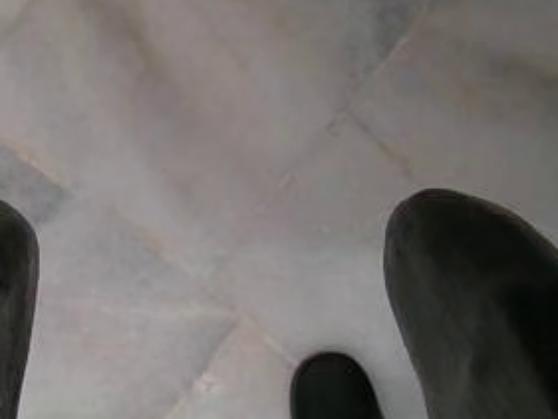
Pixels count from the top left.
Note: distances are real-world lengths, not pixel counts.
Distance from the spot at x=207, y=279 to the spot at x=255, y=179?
approximately 9.2 cm

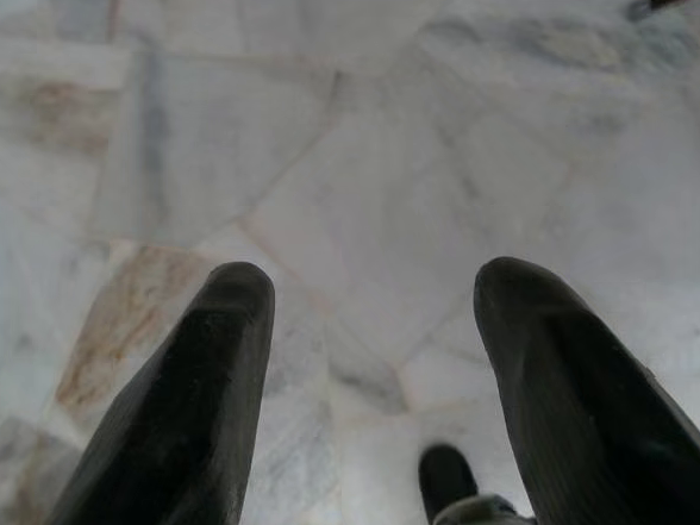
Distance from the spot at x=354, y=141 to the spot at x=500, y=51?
approximately 25.6 cm

